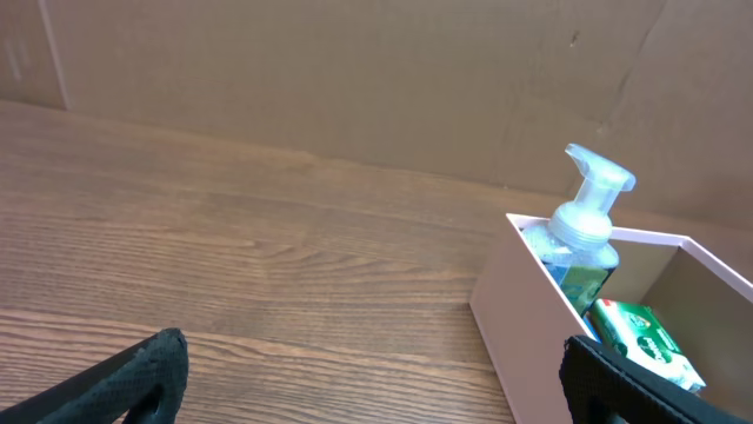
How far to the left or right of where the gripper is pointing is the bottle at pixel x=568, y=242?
Right by 5.7 in
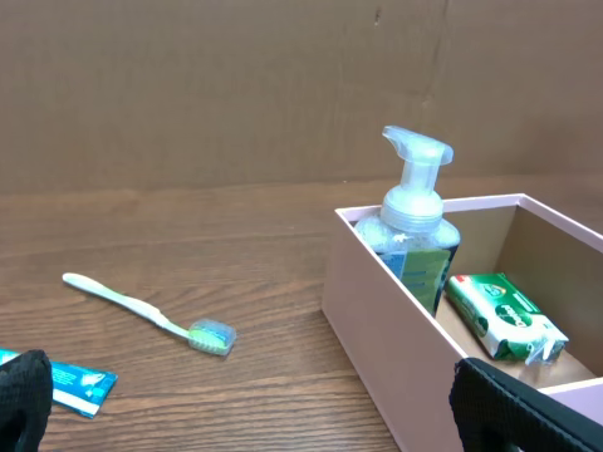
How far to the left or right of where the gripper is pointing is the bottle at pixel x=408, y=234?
Right by 4.4 in
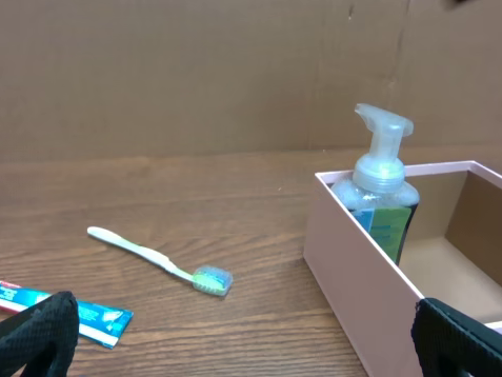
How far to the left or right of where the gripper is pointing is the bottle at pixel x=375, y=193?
Right by 4.3 in
